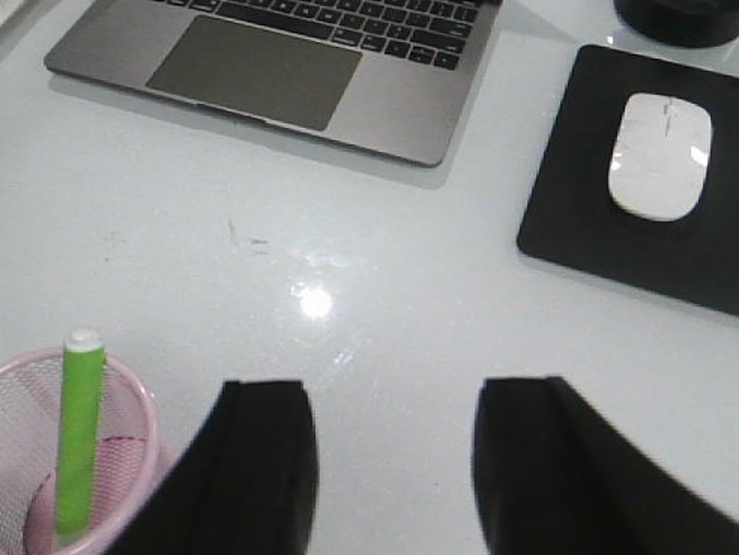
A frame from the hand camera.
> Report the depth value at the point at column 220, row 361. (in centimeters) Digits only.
42.0
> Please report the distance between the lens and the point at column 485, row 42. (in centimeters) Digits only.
54.8
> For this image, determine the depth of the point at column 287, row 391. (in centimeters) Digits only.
11.1
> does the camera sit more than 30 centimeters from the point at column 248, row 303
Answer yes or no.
Yes.
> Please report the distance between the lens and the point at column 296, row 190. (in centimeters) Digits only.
48.6
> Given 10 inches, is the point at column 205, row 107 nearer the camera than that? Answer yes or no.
No.
